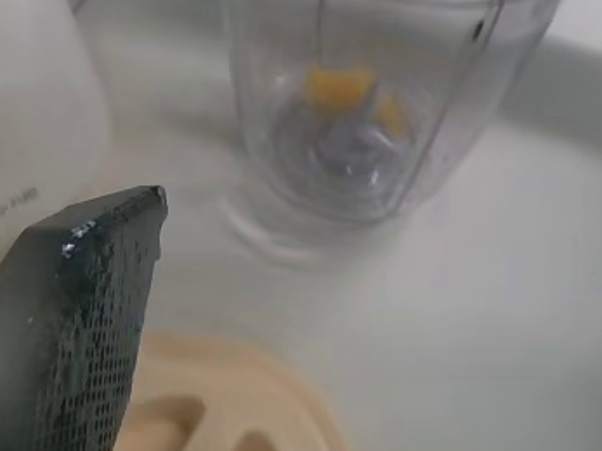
the depth at the spot at (450, 262)? 31.5 cm
the depth at the spot at (87, 370)? 7.2 cm
the depth at the spot at (321, 233)? 31.9 cm
the depth at the spot at (333, 134)? 25.9 cm
the depth at the spot at (26, 193)? 28.8 cm
the depth at the spot at (96, 323)? 7.4 cm
